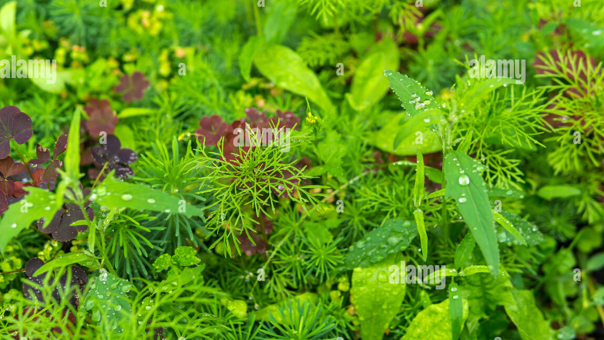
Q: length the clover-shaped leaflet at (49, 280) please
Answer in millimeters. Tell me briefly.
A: My estimate is 25 mm.
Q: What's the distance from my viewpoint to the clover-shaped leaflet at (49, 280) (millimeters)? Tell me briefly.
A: Approximately 255 mm.
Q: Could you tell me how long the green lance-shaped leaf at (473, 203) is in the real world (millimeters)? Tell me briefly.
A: About 46 mm, I think.
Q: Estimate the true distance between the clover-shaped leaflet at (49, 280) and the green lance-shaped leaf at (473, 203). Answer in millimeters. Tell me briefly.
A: Around 174 mm, point to point.
